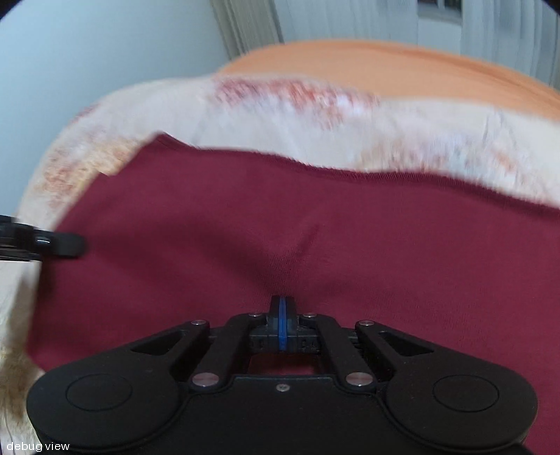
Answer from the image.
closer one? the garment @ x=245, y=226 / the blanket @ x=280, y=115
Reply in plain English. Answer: The garment, it seems.
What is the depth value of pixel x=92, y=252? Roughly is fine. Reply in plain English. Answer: Its depth is about 190 mm.
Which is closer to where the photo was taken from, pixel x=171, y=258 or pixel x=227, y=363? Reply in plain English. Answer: Pixel x=227, y=363.
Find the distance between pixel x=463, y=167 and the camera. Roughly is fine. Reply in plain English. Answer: Approximately 167 mm.
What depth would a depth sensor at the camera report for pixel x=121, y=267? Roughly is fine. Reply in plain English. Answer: That's 178 mm.
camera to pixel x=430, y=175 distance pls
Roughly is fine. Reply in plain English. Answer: That's 171 mm.
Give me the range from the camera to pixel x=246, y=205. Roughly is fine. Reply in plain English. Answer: I'd estimate 188 mm.
